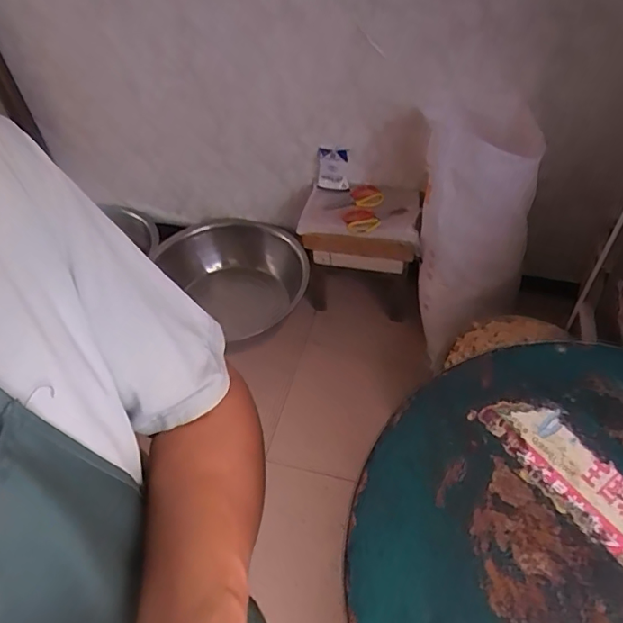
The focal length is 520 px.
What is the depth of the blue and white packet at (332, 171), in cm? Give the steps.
Edge pixels: (332, 149), (332, 190)
Actual size ≈ 14.8 cm
Apparent size = 190 − 149 = 41 px
Distance from the camera = focal length × actual size ÷ apparent size = 520 × 14.8 ÷ 41 = 187.7 cm
